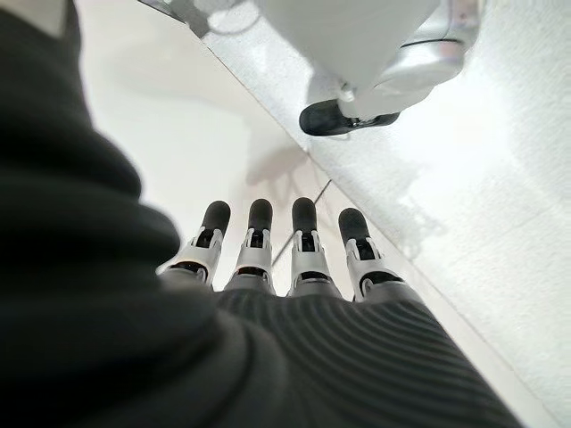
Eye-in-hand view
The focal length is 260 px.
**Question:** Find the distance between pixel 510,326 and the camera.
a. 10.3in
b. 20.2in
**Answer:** b

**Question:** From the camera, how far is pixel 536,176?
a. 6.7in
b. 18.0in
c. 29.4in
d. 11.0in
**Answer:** b

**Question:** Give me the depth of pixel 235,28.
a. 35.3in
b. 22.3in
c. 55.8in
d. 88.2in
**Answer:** b

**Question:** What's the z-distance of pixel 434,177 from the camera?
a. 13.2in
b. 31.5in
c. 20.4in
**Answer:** c

